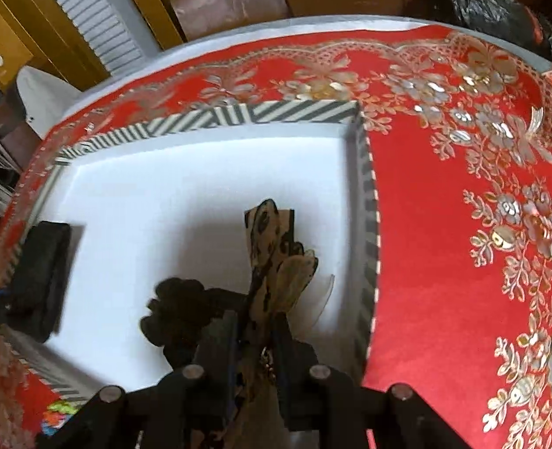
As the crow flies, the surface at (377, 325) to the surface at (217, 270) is 0.10 meters.
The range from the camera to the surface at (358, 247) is 0.15 meters.
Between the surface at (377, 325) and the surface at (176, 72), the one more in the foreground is the surface at (377, 325).
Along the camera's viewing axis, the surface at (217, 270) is 0.17 meters out.
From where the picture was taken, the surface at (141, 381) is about 0.14 meters away.
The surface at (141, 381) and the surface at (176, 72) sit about 0.39 meters from each other.
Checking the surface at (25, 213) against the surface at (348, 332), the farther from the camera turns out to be the surface at (25, 213).
